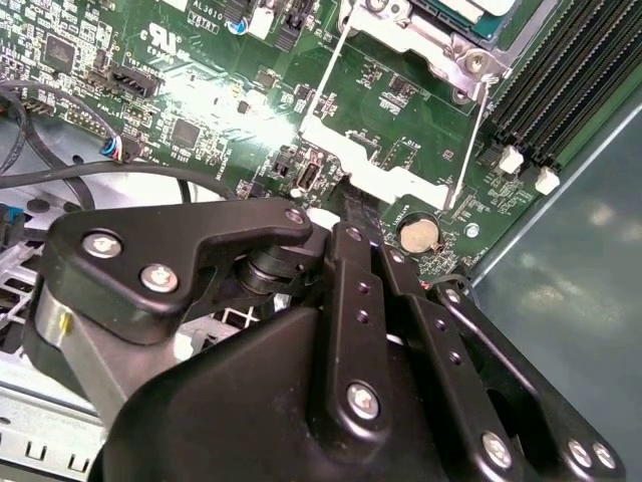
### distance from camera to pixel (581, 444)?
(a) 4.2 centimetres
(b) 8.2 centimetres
(b)

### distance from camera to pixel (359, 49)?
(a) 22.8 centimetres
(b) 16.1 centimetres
(b)

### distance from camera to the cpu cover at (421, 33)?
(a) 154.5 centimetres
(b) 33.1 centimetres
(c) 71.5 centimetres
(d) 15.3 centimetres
(d)

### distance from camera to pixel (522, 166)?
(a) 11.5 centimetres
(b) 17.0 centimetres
(b)

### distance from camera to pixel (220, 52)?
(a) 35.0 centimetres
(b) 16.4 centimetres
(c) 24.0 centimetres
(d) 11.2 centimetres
(b)

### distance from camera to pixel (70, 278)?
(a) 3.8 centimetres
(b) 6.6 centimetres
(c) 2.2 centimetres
(b)

